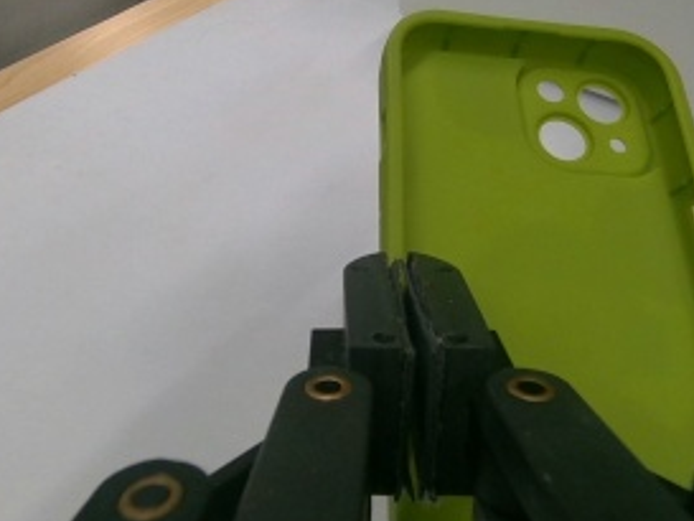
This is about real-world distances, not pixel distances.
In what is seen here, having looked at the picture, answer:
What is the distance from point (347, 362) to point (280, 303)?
17.0 centimetres

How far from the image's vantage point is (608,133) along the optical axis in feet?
0.421

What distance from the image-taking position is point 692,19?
0.258 meters

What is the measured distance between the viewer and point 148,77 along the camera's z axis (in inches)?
14.54

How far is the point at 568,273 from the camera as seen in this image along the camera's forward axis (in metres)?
0.105

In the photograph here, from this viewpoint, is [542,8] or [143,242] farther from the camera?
[542,8]

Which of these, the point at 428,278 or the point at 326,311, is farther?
the point at 326,311

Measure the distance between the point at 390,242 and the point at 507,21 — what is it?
0.066 meters

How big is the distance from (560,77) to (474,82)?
24 millimetres

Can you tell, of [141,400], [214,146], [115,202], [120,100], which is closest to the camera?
[141,400]

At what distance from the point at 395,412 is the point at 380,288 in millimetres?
21

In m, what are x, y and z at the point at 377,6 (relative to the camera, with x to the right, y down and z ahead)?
(0.022, -0.186, 0.407)

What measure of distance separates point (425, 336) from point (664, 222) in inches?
2.67

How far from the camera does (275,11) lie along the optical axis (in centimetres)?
41.4

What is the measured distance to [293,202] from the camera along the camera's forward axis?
28.5 centimetres

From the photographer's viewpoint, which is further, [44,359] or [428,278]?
[44,359]

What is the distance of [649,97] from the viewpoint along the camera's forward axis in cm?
13.4

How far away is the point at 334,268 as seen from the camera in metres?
0.255

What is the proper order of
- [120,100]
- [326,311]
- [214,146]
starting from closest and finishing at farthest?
[326,311] → [214,146] → [120,100]

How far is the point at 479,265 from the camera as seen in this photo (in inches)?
4.10

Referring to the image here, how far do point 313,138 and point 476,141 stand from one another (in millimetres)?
205

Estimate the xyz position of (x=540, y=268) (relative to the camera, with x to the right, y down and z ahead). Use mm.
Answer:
(36, 1, 105)

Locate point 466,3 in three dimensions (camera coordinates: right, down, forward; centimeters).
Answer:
(7.2, -15.5, 33.6)
